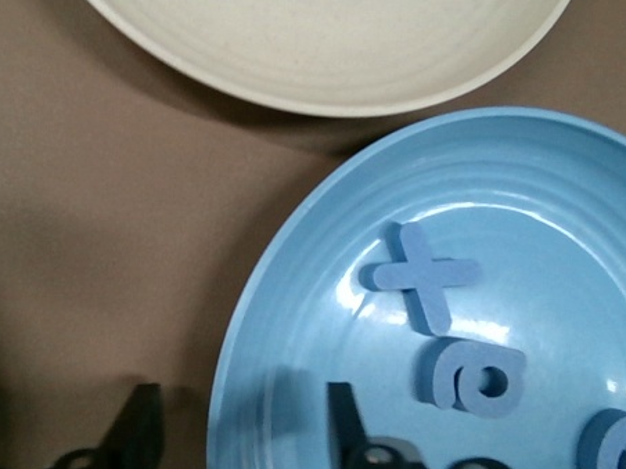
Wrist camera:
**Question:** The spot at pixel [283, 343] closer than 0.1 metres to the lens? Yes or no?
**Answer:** no

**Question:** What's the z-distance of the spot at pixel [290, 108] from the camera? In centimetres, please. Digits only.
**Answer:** 15.5

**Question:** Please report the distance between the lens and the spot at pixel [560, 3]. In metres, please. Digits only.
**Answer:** 0.185

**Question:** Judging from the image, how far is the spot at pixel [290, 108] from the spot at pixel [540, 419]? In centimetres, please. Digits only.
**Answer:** 14.2

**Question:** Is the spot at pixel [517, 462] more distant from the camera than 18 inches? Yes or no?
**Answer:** no

